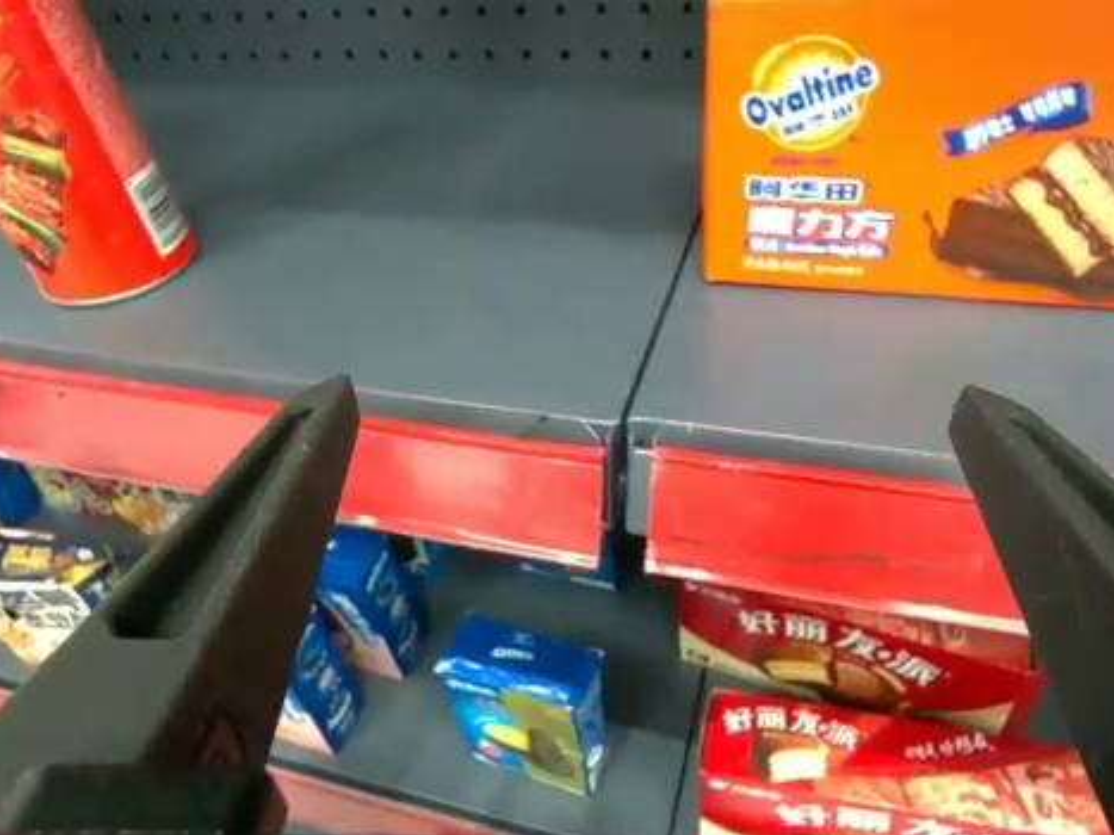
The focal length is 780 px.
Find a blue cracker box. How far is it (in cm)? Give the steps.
Location: (521, 676)
Endpoints: (442, 679), (605, 726)
Size in the image = sqrt((605 - 442)**2 + (726 - 679)**2) = 170 px
Actual size ~ 11.5 cm
Depth = focal length * actual size / size in the image = 780 * 11.5 / 170 = 52.8 cm
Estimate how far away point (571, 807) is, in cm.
56.4
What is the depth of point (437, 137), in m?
0.439
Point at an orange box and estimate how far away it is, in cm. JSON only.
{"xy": [1015, 151], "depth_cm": 24.1}
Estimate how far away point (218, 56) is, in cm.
54.4
